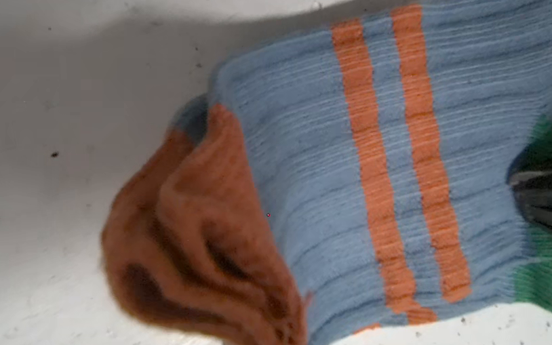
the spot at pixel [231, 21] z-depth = 13.2 centimeters
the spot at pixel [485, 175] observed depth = 15.1 centimeters
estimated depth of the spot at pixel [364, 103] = 13.7 centimeters
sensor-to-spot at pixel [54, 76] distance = 12.9 centimeters
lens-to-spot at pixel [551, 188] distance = 14.3 centimeters
